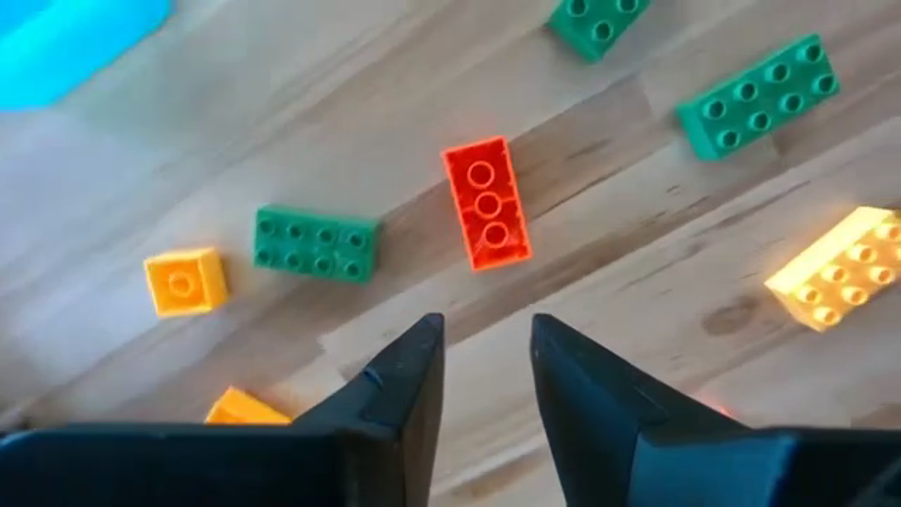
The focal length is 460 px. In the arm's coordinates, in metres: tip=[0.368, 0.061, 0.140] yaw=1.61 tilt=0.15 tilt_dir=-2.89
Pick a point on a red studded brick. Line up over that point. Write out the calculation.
Red studded brick: at (484, 202)
Spot straight below the gripper: (481, 242)
Error right in the picture ≈ 0.001 m
Error up in the picture ≈ 0.022 m
Picture right, in the arm's axes = (cos(yaw), sin(yaw)) = (cos(1.61), sin(1.61)) = (-0.039, 0.999)
Picture up, in the arm's axes = (-sin(yaw), cos(yaw)) = (-0.999, -0.039)
Move = error right · picture right + error up · picture up = 0.001 · (-0.039, 0.999) + 0.022 · (-0.999, -0.039) = (-0.022, 0.000) m
Target = tip + move = (0.368, 0.061) + (-0.022, 0.000) = (0.346, 0.061) m
Distance to move = √((-0.022)² + 0.000²) = 0.022 m
Lined up to begin with (within 0.02 m)? 0.022 ≥ 0.02, so no
